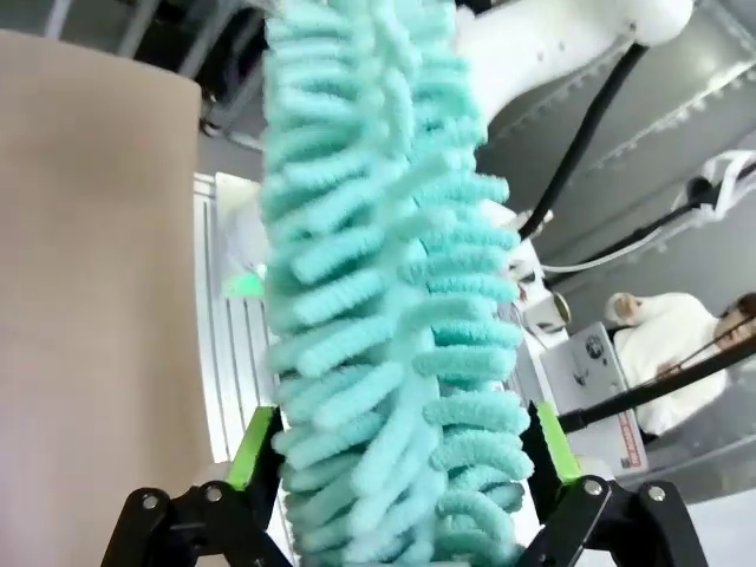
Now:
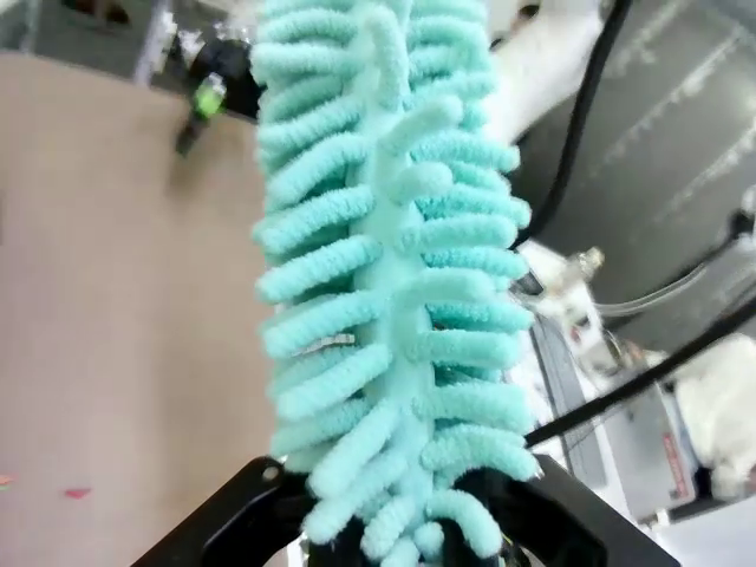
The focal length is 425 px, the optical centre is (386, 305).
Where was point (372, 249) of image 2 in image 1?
moved
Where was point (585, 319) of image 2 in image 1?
[531, 276]
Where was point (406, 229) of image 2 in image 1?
moved
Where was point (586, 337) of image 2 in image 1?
[531, 294]
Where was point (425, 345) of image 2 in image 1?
moved
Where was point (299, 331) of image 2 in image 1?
moved
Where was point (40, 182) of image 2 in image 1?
out of view
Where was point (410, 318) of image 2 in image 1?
moved
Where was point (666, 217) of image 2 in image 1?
[606, 163]
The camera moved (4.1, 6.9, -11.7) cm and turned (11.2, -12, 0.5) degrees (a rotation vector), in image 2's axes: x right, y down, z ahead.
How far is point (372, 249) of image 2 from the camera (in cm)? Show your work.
In image 1: it moved, so can't triangulate
Estimated depth ≈ 9.9 cm
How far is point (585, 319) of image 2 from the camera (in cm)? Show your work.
In image 1: (531, 276)
Lens distortion: too large to triangulate
Estimated depth ≈ 95.6 cm
